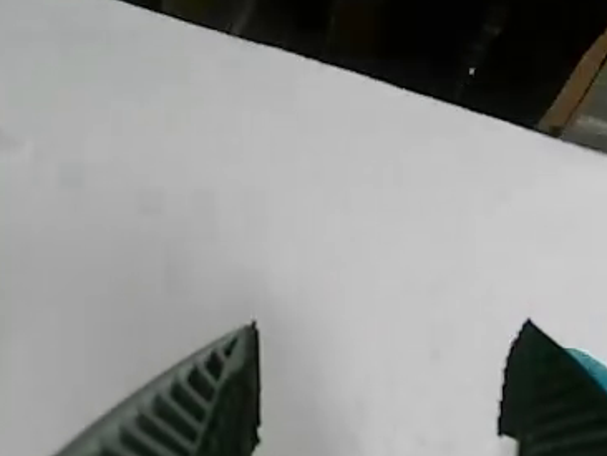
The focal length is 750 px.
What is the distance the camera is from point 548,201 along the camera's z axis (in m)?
0.505

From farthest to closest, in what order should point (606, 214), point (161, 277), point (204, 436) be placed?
point (606, 214) > point (161, 277) > point (204, 436)

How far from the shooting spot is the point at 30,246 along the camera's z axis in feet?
1.430

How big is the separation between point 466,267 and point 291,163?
0.431 ft

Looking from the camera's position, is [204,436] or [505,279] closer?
[204,436]

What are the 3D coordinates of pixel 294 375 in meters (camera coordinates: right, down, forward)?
(-0.005, 0.081, 0.416)

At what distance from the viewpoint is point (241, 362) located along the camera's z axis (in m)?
0.123

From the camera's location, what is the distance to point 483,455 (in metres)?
0.406

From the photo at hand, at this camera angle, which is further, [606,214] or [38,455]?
[606,214]

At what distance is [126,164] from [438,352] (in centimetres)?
22.4

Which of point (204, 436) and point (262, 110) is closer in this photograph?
point (204, 436)

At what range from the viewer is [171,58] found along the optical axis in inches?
20.85

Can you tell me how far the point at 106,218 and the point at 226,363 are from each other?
350mm

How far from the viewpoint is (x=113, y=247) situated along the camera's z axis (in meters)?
0.442

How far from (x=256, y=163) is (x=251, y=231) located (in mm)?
53

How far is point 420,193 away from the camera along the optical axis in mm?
495

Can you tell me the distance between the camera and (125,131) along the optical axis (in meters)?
0.490

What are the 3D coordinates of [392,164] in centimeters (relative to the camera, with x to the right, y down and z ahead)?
(6.0, -4.3, 50.4)

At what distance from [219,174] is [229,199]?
20 mm

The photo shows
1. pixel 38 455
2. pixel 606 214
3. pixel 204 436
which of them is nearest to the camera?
pixel 204 436

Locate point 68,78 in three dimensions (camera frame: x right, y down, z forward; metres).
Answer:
(-0.161, -0.102, 0.508)

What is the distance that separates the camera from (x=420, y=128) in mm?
525

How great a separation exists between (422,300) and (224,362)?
0.341 m
